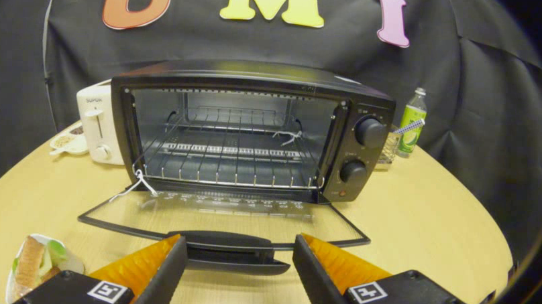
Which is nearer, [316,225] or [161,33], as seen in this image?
[316,225]

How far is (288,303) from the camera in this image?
0.175 meters

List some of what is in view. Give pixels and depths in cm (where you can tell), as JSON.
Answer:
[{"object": "handle", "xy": [227, 249]}, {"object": "white toaster", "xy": [98, 124], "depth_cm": 30.3}, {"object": "plate", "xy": [13, 282]}, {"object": "black toaster oven", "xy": [251, 132]}]

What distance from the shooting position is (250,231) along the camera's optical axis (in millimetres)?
275

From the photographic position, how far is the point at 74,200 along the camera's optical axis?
249mm

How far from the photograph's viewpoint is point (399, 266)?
222 millimetres

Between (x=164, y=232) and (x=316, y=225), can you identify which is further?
(x=316, y=225)

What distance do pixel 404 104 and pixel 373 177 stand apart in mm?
624

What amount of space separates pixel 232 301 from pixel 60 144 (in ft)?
1.908

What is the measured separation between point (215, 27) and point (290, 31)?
26.0 centimetres

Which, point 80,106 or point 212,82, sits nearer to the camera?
point 212,82

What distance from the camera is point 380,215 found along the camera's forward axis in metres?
0.330

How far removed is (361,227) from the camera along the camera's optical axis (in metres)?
0.300

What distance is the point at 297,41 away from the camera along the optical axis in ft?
2.247

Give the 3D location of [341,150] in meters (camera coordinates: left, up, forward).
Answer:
(-0.090, 0.003, 0.269)

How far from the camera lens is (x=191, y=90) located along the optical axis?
0.704ft

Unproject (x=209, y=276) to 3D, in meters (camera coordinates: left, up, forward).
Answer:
(0.062, -0.155, 0.195)

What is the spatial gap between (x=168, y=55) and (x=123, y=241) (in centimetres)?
69.7
